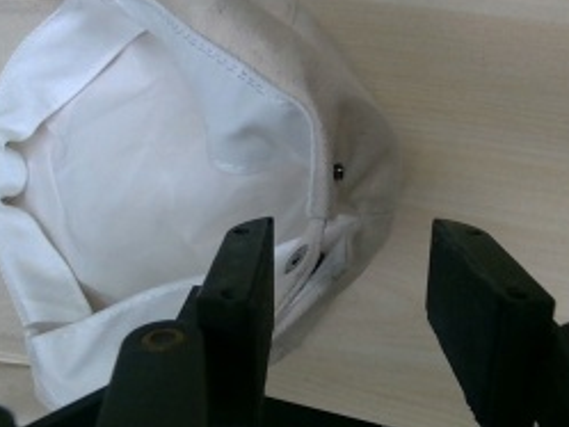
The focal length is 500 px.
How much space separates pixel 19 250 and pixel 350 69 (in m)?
0.187

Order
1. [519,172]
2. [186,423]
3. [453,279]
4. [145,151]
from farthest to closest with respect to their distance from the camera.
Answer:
1. [145,151]
2. [519,172]
3. [453,279]
4. [186,423]

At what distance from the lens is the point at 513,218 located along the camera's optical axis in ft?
0.668

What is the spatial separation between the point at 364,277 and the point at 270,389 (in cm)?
7.8

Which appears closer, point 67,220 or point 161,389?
point 161,389

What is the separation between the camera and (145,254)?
24.7cm

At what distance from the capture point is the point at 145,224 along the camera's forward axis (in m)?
0.245

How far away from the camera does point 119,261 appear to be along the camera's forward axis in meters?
0.251

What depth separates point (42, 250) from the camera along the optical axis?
25.7 cm

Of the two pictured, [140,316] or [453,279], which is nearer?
[453,279]

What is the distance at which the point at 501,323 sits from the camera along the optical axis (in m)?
0.073

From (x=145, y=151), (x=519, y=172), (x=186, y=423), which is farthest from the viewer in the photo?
(x=145, y=151)

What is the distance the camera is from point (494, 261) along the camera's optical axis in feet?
0.275

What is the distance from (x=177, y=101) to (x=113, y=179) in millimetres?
51

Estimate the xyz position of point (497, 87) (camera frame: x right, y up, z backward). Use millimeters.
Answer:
(86, 51, -197)

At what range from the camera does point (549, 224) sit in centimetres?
20.0

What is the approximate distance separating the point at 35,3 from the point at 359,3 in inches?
6.13

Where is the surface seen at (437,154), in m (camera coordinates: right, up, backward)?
(0.065, 0.025, -0.207)

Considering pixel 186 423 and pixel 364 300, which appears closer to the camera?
pixel 186 423

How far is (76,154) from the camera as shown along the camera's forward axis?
249 millimetres

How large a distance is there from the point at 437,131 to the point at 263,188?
0.259 ft

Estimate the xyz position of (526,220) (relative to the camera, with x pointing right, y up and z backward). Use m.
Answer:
(0.102, -0.003, -0.202)

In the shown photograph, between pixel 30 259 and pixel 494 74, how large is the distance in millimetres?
236
